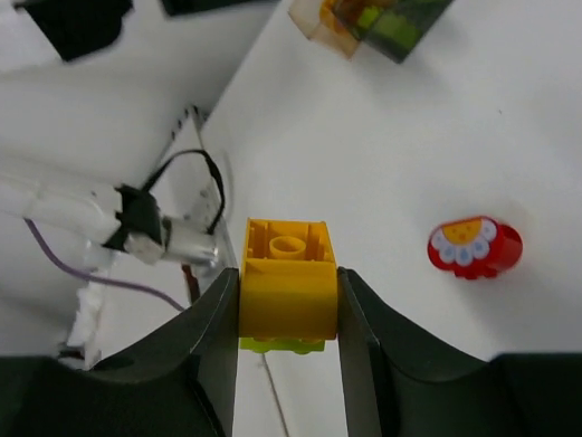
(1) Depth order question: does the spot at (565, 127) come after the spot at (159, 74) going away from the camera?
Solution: no
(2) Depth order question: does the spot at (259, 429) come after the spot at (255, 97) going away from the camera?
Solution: no
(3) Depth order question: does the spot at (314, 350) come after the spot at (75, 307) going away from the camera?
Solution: no
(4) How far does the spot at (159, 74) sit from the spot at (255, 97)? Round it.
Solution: 0.25 m
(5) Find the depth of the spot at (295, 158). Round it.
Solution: 0.57 m
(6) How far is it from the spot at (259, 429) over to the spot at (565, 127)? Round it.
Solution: 0.44 m
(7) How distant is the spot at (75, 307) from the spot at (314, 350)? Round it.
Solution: 1.30 m
